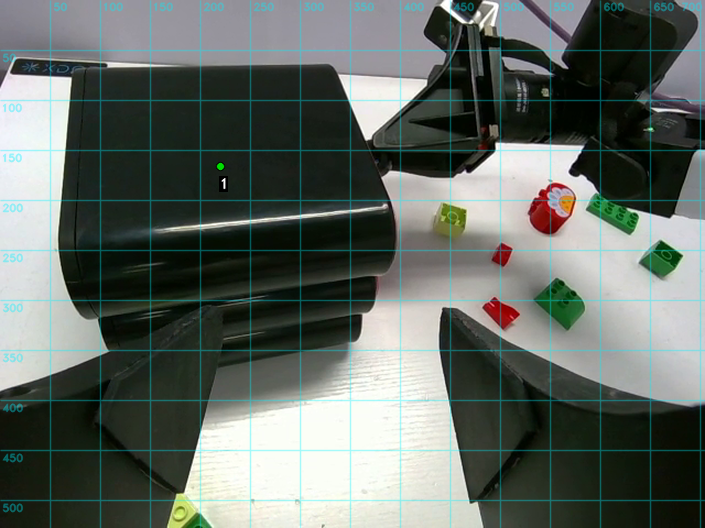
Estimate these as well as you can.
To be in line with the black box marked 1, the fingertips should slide 2.9 inches left.
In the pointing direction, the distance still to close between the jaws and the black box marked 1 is 5.4 inches.
